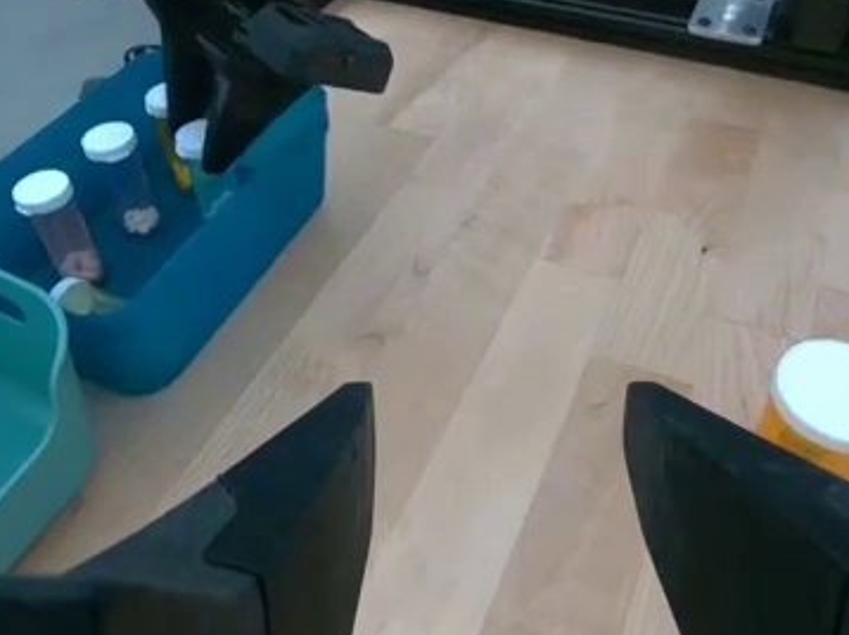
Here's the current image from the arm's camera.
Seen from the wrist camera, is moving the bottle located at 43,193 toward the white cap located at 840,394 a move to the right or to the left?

Right.

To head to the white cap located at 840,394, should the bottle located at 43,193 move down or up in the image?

Down.

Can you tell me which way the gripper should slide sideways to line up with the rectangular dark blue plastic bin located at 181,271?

Left.

